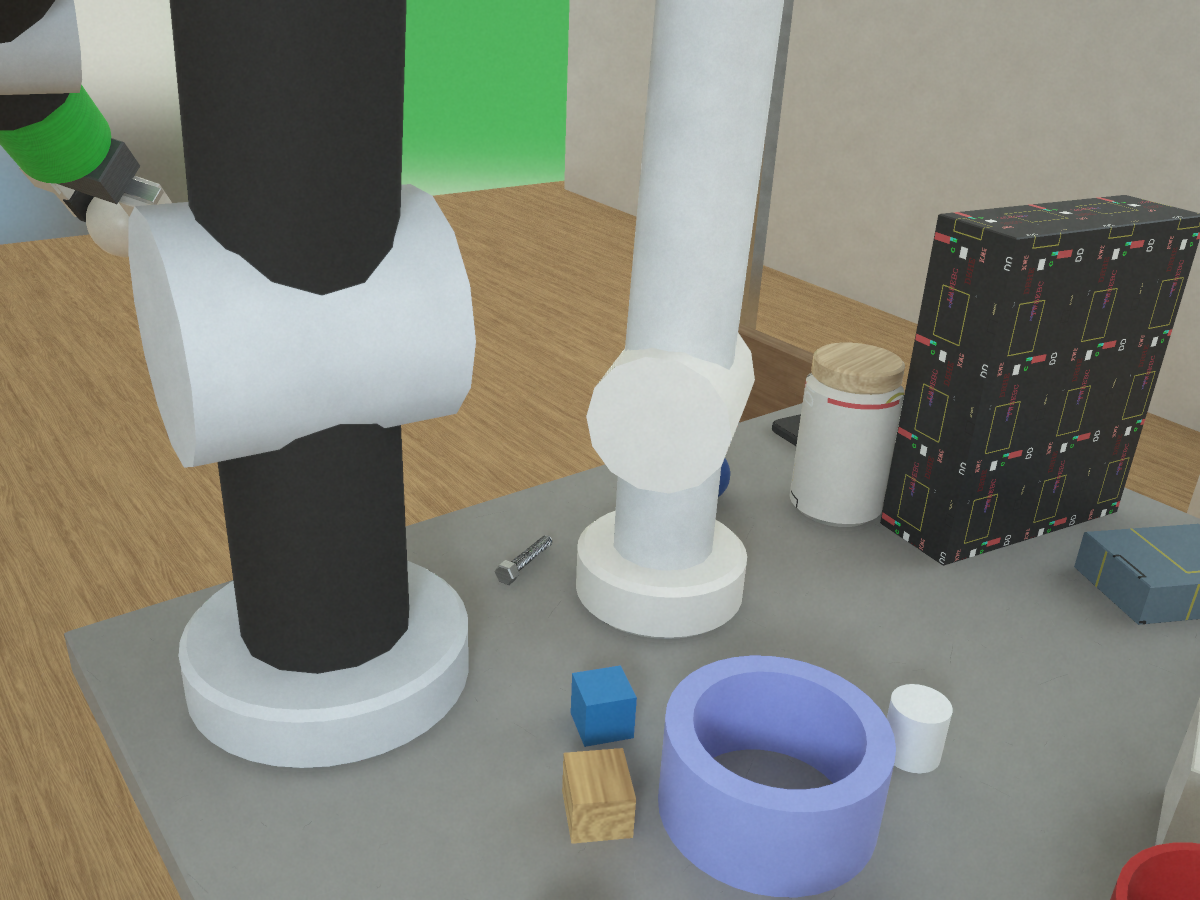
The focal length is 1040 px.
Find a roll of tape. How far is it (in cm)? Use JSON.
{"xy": [764, 819], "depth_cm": 41.6}
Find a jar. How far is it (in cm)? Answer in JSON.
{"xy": [847, 433], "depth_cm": 67.7}
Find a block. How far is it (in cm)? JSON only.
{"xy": [598, 795], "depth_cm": 44.9}
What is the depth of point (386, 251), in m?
0.428
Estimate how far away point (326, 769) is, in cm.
48.8
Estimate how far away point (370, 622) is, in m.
0.498
